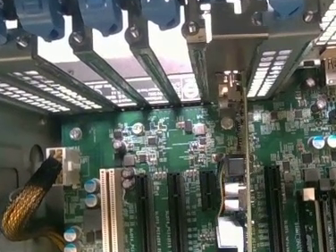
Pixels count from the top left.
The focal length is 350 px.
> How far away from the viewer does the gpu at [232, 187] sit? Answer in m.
0.165
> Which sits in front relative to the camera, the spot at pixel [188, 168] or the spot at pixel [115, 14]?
spot at pixel [115, 14]
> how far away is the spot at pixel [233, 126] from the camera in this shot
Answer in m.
0.227
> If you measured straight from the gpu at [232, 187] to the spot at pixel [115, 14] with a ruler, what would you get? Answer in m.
0.094
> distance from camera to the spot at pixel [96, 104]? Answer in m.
0.217
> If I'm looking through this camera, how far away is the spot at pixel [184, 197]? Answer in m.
0.224
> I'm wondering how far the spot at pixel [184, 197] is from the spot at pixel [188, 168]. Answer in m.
0.018
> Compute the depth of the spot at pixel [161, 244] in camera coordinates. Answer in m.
0.223
